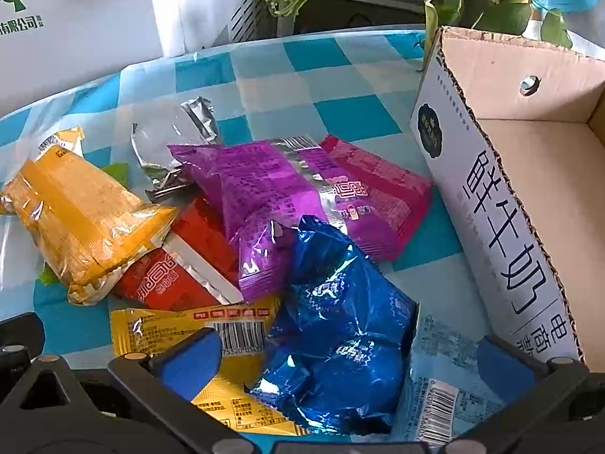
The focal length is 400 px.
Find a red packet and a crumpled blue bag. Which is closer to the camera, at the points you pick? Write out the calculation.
Red packet: at (173, 275), depth ≈ 18.6 cm
Crumpled blue bag: at (347, 334), depth ≈ 15.2 cm
Depths: 15.2 < 18.6
Closer: crumpled blue bag
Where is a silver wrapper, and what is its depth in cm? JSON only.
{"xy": [168, 134], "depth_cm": 24.6}
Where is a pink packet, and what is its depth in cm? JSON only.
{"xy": [385, 193], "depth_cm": 24.6}
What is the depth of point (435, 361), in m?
0.174
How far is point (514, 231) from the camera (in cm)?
18.3
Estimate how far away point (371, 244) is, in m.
0.213
